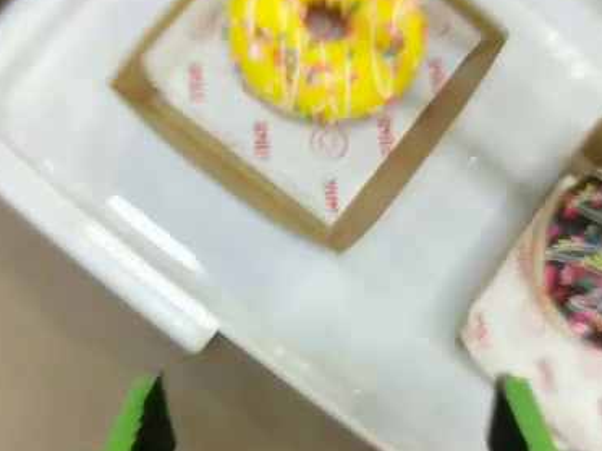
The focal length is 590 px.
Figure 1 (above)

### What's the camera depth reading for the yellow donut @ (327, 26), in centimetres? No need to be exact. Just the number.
27

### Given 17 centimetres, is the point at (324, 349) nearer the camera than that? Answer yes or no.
No

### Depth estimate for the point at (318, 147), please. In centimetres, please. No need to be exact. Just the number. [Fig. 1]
28

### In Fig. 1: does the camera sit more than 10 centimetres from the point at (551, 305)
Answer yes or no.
Yes

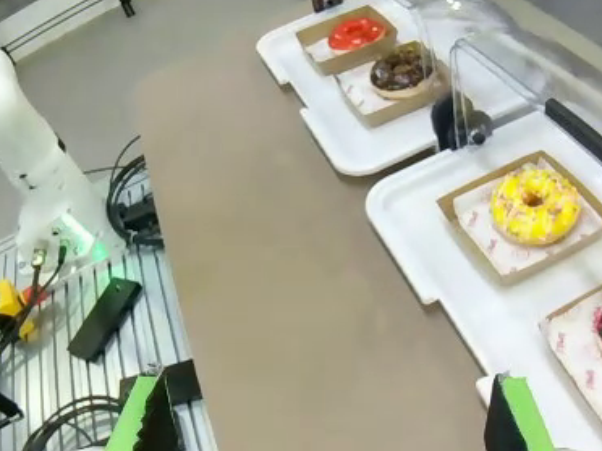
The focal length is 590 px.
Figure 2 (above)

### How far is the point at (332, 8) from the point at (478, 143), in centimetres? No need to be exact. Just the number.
48

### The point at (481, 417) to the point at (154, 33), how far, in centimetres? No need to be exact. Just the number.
341

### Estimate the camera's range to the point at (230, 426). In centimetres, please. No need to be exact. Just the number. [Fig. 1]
27

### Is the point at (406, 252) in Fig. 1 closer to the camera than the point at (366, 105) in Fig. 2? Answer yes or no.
Yes

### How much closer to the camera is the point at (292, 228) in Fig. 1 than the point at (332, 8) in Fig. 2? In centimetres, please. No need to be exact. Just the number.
74

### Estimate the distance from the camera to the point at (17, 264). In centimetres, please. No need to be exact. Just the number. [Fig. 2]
105

